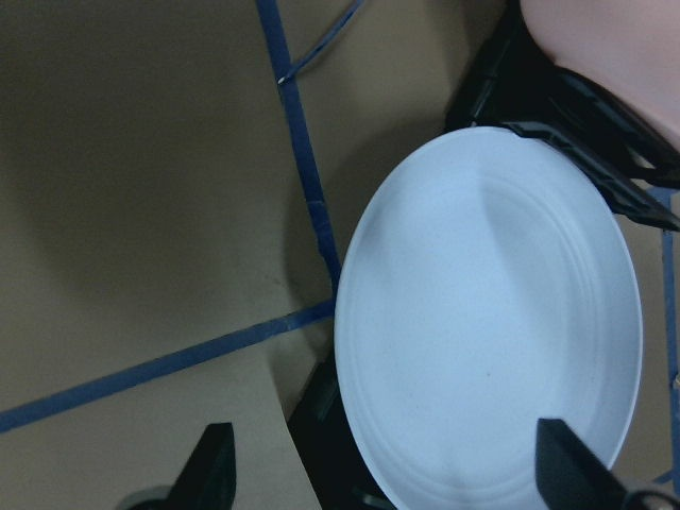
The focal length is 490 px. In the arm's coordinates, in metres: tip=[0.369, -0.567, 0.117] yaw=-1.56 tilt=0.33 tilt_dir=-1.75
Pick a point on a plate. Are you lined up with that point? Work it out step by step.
Plate: pixel (490, 318)
Going straight down, the gripper lands at: (336, 376)
Error right in the picture ≈ 0.100 m
Error up in the picture ≈ 0.003 m
Picture right, in the arm's axes = (cos(yaw), sin(yaw)) = (cos(-1.56), sin(-1.56)) = (0.011, -1.000)
Picture up, in the arm's axes = (-sin(yaw), cos(yaw)) = (1.000, 0.011)
Move = error right × picture right + error up × picture up = 0.100 × (0.011, -1.000) + 0.003 × (1.000, 0.011) = (0.004, -0.100) m
Goal = tip + move = (0.369, -0.567) + (0.004, -0.100) = (0.373, -0.667) m
Distance to move = √(0.004² + (-0.100)²) = 0.100 m
Lined up (within 0.02 m)? 0.100 ≥ 0.02, so no
